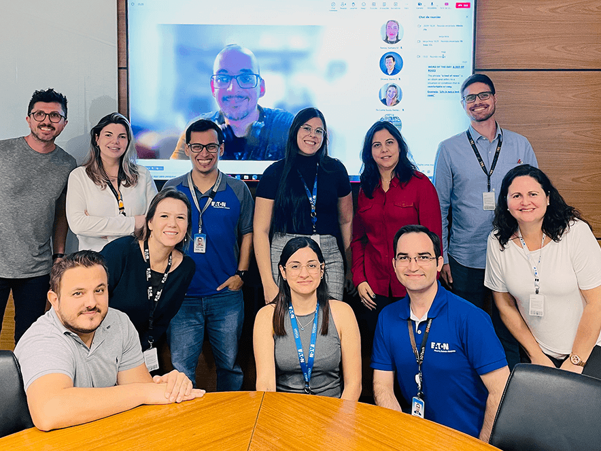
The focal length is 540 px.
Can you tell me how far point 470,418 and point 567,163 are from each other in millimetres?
2033

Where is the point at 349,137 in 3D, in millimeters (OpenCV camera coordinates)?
(324, -582, 3580)

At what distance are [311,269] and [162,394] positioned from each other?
0.87 metres

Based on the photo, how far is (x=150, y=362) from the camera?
2.39 m

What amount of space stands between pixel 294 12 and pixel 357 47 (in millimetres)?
468

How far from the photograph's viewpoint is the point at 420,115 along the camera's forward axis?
3536 mm

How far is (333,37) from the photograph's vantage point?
11.5 ft

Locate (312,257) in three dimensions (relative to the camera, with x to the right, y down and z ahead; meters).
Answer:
(0.05, 0.14, 2.34)

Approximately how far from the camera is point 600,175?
3.51 metres

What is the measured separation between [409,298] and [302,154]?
1.10 metres

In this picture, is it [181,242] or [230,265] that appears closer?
[181,242]

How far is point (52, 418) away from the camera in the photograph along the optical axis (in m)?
1.47

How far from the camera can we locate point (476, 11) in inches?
137

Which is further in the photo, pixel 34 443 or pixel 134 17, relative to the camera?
pixel 134 17

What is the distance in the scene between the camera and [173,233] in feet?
7.96

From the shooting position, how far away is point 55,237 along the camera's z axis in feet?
11.0

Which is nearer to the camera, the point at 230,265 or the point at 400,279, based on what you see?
the point at 400,279

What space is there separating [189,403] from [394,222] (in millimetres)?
1625

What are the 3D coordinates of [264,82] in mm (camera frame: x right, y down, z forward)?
(-234, -937, 3560)

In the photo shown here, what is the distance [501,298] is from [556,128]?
149cm

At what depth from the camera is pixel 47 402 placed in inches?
59.3

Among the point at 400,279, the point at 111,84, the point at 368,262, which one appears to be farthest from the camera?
the point at 111,84

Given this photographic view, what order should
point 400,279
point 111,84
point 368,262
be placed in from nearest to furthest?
point 400,279, point 368,262, point 111,84
